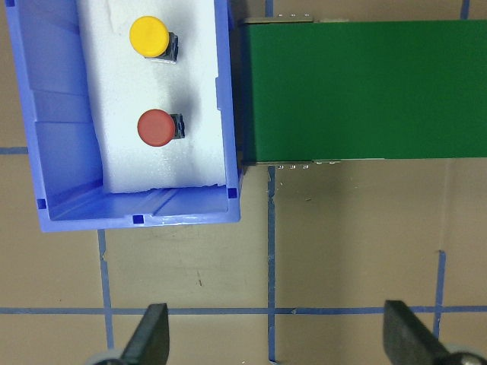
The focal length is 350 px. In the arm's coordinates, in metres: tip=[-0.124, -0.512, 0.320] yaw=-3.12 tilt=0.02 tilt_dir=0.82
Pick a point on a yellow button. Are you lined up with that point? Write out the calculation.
Yellow button: at (149, 34)
Going straight down, the gripper lands at: (259, 195)
Error right in the picture ≈ -0.107 m
Error up in the picture ≈ 0.182 m
Picture right, in the arm's axes = (cos(yaw), sin(yaw)) = (cos(-3.12), sin(-3.12)) = (-1.000, -0.022)
Picture up, in the arm's axes = (-sin(yaw), cos(yaw)) = (0.022, -1.000)
Move = error right * picture right + error up * picture up = -0.107 * (-1.000, -0.022) + 0.182 * (0.022, -1.000) = (0.111, -0.180) m
New position = tip + move = (-0.124, -0.512) + (0.111, -0.180) = (-0.013, -0.692) m
Length of the move = sqrt(0.111^2 + (-0.180)^2) = 0.211 m
Lined up (within 0.02 m)? 0.211 >= 0.02, so no
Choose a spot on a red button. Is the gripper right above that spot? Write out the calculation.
Red button: at (156, 128)
Going straight down, the gripper lands at: (259, 195)
Error right in the picture ≈ -0.106 m
Error up in the picture ≈ 0.090 m
Picture right, in the arm's axes = (cos(yaw), sin(yaw)) = (cos(-3.12), sin(-3.12)) = (-1.000, -0.022)
Picture up, in the arm's axes = (-sin(yaw), cos(yaw)) = (0.022, -1.000)
Move = error right * picture right + error up * picture up = -0.106 * (-1.000, -0.022) + 0.090 * (0.022, -1.000) = (0.108, -0.088) m
New position = tip + move = (-0.124, -0.512) + (0.108, -0.088) = (-0.016, -0.600) m
Length of the move = sqrt(0.108^2 + (-0.088)^2) = 0.139 m
Lined up (within 0.02 m)? 0.139 >= 0.02, so no
